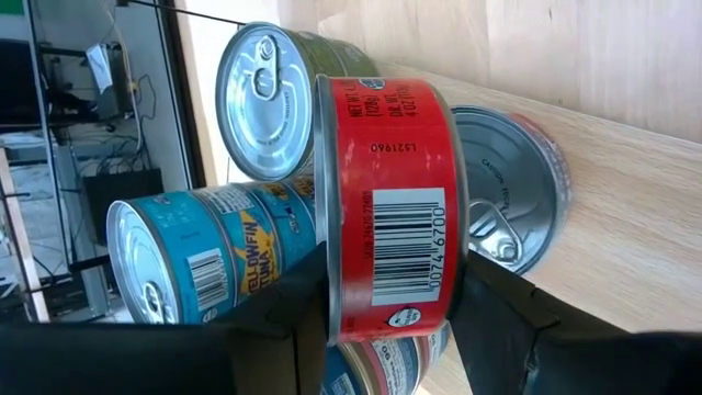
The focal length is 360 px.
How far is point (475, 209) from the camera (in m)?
0.159
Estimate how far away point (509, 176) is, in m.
0.149
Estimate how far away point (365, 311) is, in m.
0.086
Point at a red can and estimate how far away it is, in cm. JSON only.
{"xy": [391, 180], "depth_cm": 8.1}
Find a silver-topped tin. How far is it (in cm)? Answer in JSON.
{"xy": [516, 162], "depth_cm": 14.7}
